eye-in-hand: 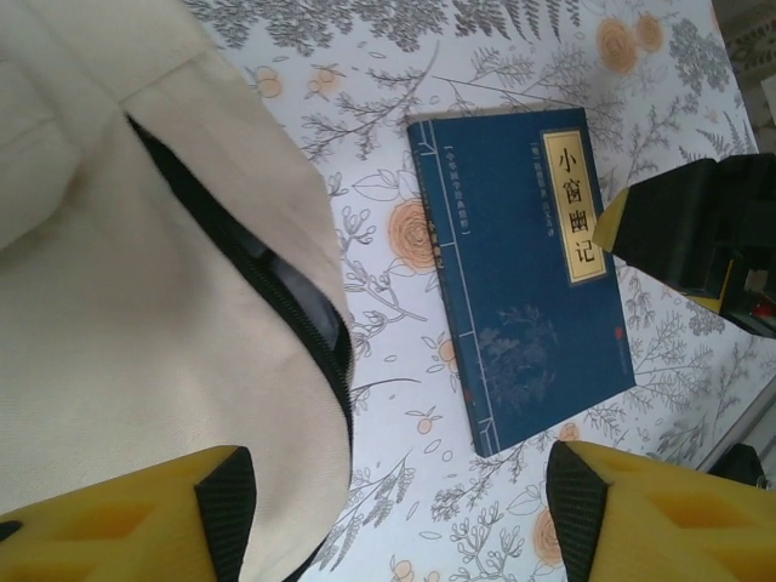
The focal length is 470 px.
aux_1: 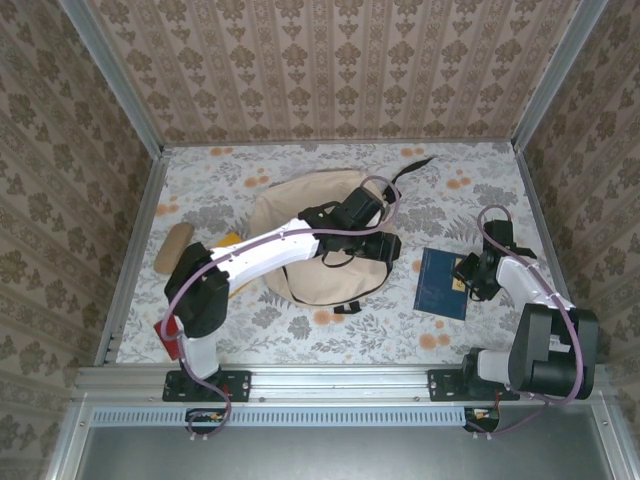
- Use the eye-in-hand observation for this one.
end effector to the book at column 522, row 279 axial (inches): 7.0
